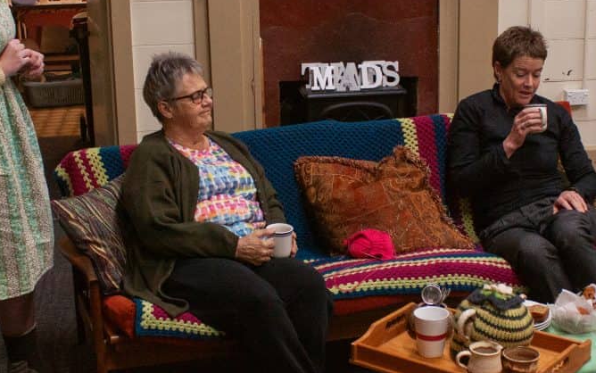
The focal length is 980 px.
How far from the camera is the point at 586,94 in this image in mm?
4800

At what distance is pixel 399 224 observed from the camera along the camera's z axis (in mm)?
3068

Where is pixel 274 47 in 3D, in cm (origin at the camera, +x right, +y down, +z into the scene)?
(-11, -64, 451)

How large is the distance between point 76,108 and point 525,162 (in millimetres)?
5430

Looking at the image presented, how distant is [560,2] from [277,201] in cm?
236

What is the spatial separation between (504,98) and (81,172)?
1362 millimetres

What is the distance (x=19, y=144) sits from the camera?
2582 mm

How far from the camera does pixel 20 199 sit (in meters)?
2.56

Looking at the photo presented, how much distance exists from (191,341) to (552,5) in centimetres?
286

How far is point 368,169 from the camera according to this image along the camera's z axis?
3175 millimetres

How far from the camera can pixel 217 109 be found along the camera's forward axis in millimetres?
4496

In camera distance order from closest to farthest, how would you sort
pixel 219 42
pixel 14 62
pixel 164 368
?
1. pixel 14 62
2. pixel 164 368
3. pixel 219 42

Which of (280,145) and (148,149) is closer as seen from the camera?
(148,149)

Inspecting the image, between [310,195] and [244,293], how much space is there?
694 millimetres

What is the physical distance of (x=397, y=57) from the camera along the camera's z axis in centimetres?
462

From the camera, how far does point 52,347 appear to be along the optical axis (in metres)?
3.20

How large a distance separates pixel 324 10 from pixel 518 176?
1.71 metres

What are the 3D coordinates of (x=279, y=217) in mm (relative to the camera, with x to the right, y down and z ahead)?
(-54, 91, 2895)

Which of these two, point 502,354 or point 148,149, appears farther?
point 148,149

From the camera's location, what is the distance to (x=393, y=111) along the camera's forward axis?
4.54 m

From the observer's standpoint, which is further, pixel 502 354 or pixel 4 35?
pixel 4 35

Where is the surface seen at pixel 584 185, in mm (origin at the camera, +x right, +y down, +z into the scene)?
(934, -4, 3167)

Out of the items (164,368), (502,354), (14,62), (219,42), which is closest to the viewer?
(502,354)
